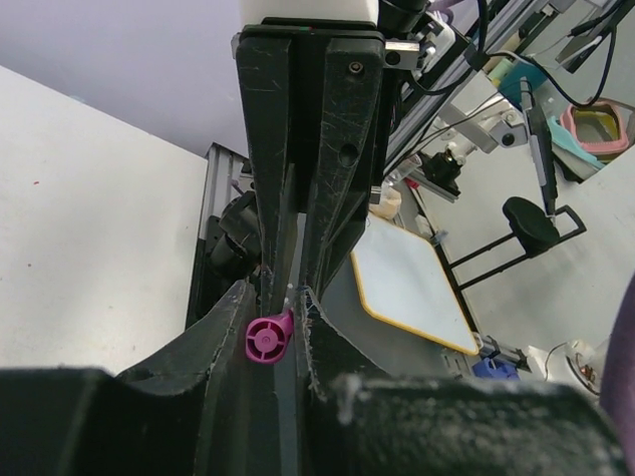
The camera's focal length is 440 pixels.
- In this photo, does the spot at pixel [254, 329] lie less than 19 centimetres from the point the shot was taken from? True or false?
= True
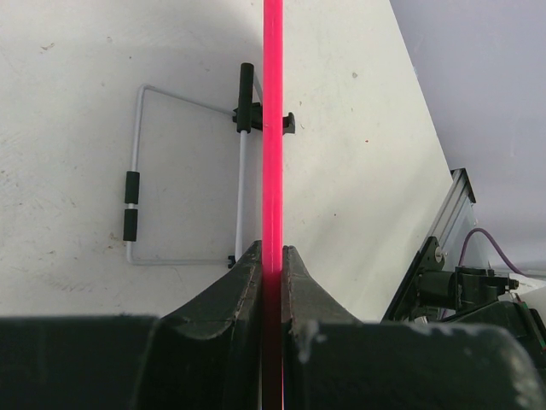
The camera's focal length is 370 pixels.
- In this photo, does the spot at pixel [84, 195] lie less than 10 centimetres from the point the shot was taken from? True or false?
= False
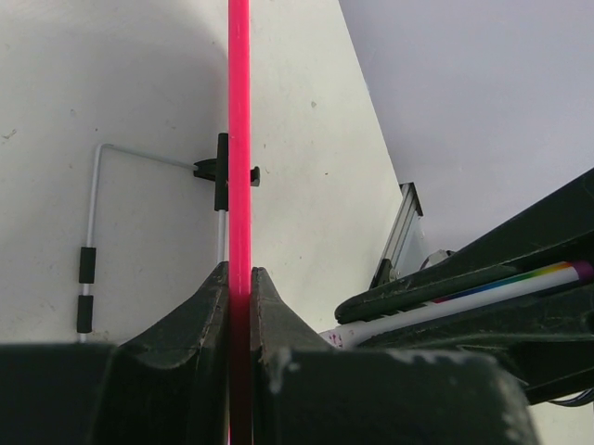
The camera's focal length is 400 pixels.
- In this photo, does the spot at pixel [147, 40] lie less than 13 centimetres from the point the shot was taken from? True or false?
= False
